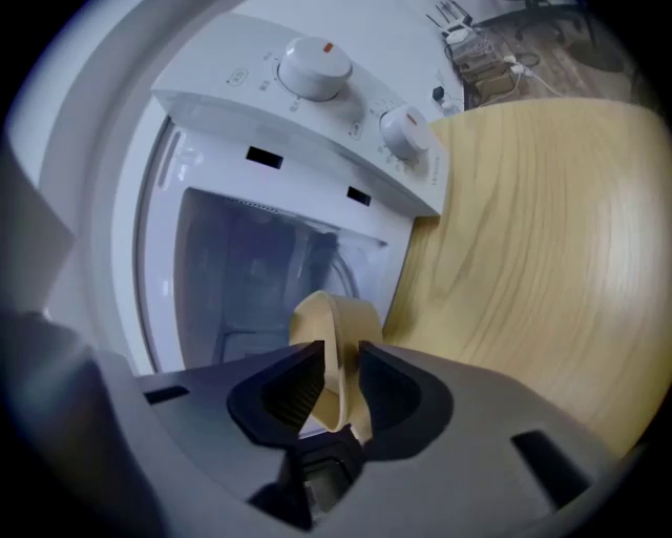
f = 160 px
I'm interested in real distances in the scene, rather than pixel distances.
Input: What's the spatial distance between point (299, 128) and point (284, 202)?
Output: Roughly 2 inches in a straight line.
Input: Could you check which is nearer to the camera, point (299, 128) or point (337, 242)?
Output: Point (299, 128) is closer to the camera.
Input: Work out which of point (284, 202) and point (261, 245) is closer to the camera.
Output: Should be point (284, 202).
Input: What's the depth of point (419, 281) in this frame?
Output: About 7 inches.
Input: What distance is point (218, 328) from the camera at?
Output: Somewhere near 13 inches.
